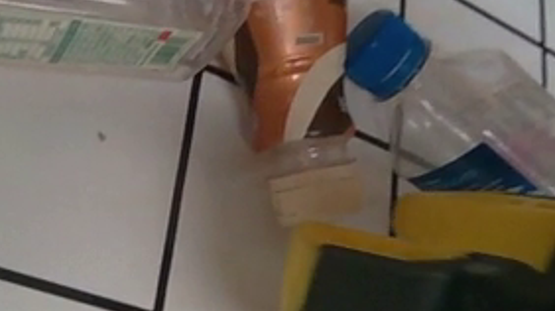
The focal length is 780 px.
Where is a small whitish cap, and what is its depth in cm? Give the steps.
Position in the image: (317, 193)
Edges: (272, 203), (361, 186)
Apparent size = √((361 − 272)² + (203 − 186)²) = 91 px
True size ≈ 3.2 cm
Depth = focal length × true size ÷ apparent size = 780 × 3.2 ÷ 91 = 27.4 cm
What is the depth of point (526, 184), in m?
0.30
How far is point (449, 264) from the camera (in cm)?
18.7
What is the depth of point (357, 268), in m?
0.20
